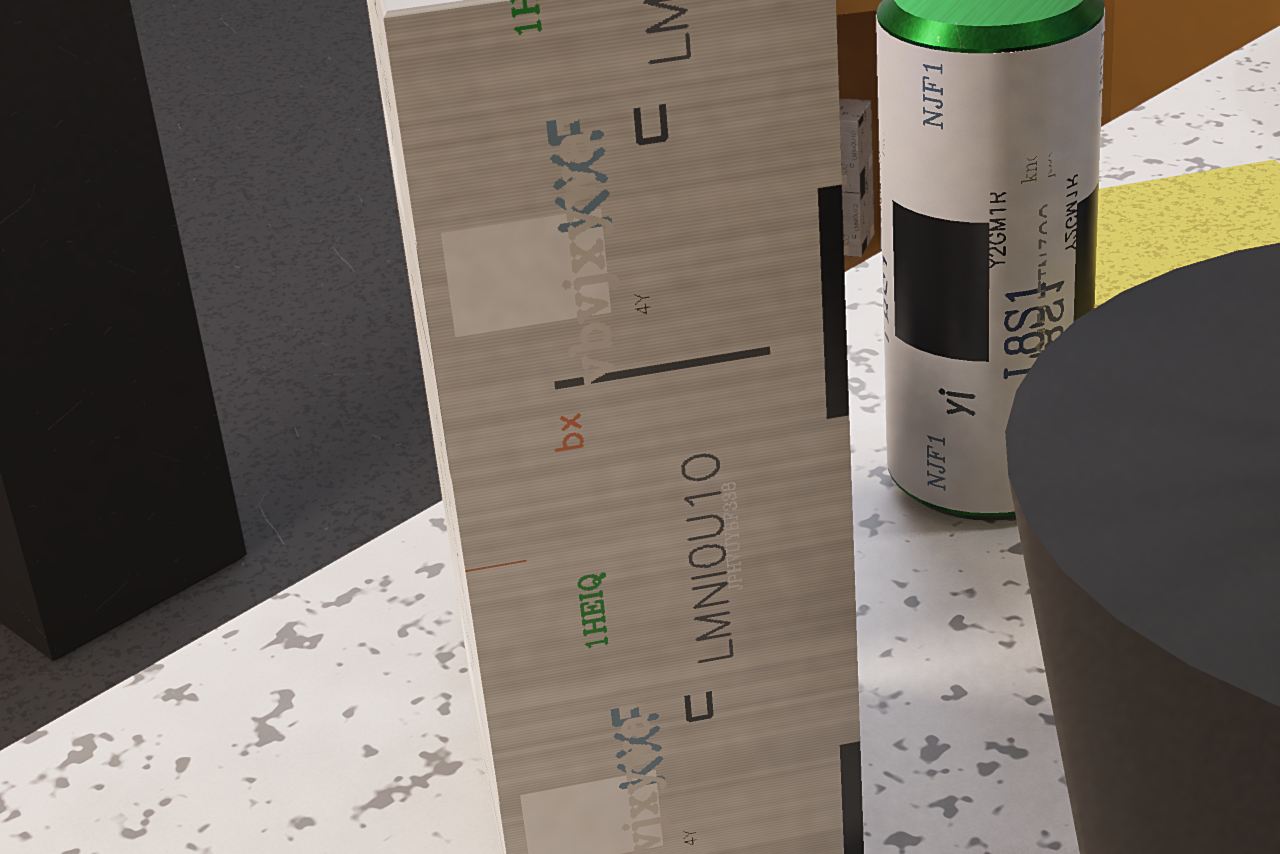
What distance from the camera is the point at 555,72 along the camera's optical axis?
1.086ft

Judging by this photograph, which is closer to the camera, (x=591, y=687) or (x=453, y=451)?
(x=453, y=451)

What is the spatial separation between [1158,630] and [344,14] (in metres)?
3.063

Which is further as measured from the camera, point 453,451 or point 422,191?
point 453,451

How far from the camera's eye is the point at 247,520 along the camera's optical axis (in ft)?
6.611

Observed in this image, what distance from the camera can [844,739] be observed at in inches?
16.13

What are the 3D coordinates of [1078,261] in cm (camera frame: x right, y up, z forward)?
(10.6, 4.0, 51.2)

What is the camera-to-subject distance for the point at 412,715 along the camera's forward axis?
0.496 meters

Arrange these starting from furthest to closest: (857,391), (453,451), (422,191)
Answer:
(857,391) → (453,451) → (422,191)

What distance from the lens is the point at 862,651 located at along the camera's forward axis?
0.503 meters

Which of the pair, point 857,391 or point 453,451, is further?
point 857,391

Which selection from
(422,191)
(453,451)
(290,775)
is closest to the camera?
(422,191)

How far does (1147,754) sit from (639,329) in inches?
4.42

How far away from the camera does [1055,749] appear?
467 millimetres

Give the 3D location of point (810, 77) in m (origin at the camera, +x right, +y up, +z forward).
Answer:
(0.027, 0.056, 0.340)

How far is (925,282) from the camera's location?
0.514 meters

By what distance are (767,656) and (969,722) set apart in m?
0.099

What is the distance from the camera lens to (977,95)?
0.482 metres

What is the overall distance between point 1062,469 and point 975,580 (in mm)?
210

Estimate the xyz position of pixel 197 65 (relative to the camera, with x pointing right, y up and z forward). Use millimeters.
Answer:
(-646, 527, 3088)

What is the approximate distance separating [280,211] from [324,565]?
2.636ft

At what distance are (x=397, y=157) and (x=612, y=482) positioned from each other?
0.222ft

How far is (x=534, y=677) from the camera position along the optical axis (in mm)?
388
